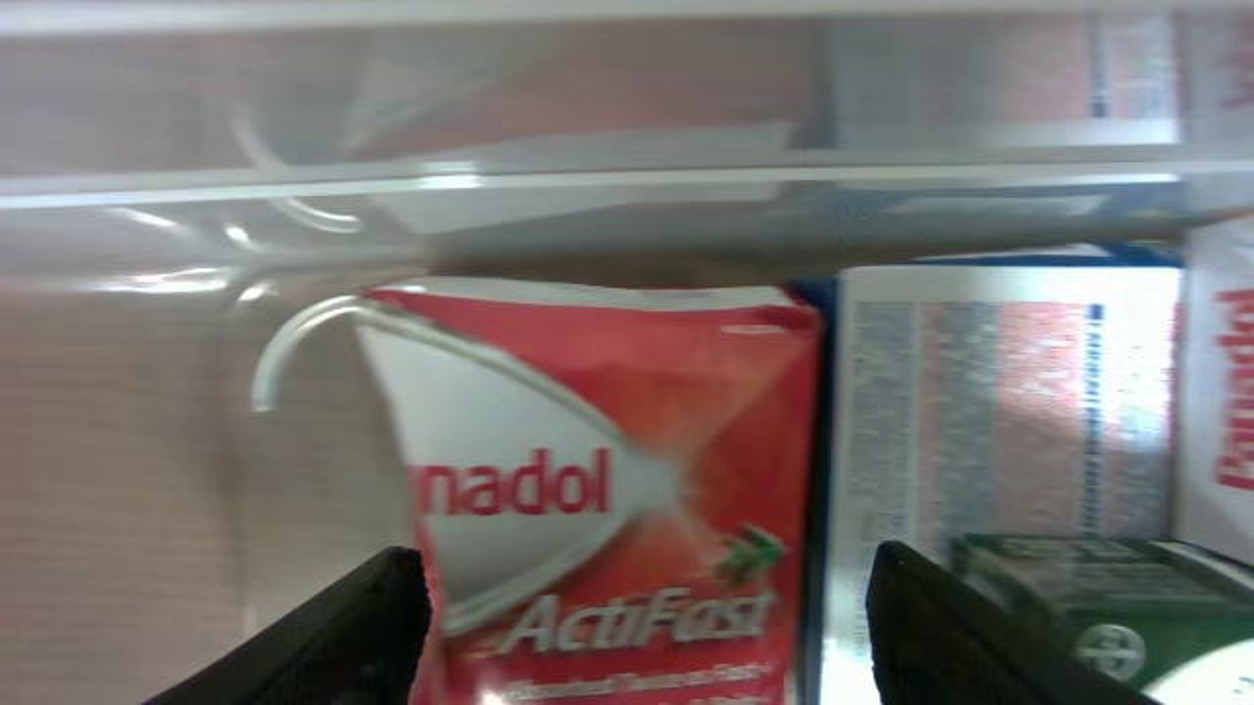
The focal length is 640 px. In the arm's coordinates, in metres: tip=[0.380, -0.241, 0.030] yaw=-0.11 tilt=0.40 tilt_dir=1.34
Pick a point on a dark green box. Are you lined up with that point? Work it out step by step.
Dark green box: at (1098, 586)
Going straight down, the gripper lands at: (625, 578)
Offset right in the image ≈ 0.063 m
Offset up in the image ≈ 0.003 m
Image right, in the arm's axes = (cos(yaw), sin(yaw)) = (cos(-0.11), sin(-0.11)) = (0.994, -0.110)
Image up, in the arm's axes = (-sin(yaw), cos(yaw)) = (0.110, 0.994)
Move = offset right × image right + offset up × image up = 0.063 × (0.994, -0.110) + 0.003 × (0.110, 0.994) = (0.063, -0.004) m
Target = tip + move = (0.380, -0.241) + (0.063, -0.004) = (0.443, -0.245) m
Distance to move = √(0.063² + (-0.004)²) = 0.063 m
Lined up (within 0.02 m)? 0.063 ≥ 0.02, so no
